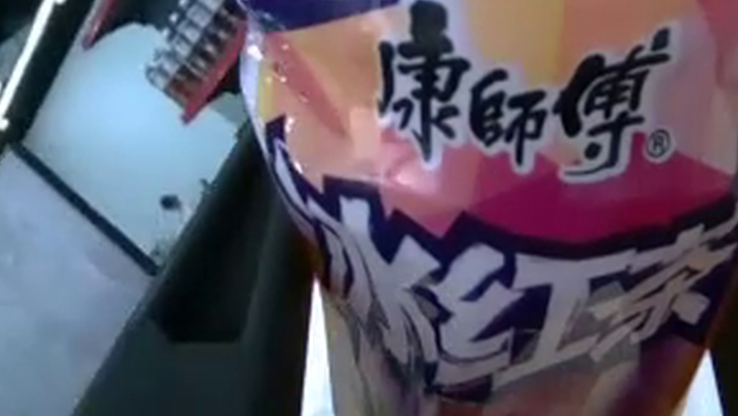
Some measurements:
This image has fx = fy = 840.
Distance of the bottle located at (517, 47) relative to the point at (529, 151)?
Around 1.0 centimeters.
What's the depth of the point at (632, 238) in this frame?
Maybe 7.6 centimeters.
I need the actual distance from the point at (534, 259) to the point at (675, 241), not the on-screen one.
My estimate is 1.4 centimeters.
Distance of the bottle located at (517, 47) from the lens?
Depth: 6.4 centimeters.
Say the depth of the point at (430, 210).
I'd estimate 7.5 centimeters.
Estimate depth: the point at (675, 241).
I'd estimate 7.7 centimeters.
